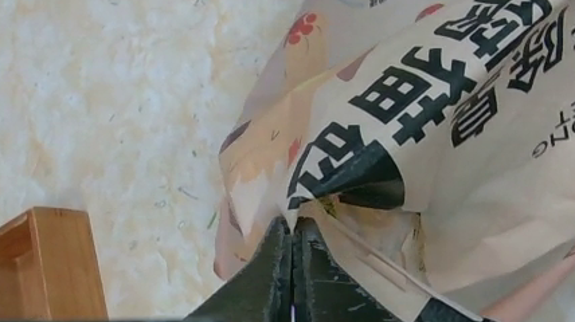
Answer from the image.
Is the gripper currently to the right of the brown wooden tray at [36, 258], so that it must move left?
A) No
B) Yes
B)
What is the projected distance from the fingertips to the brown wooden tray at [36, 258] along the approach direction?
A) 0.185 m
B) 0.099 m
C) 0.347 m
B)
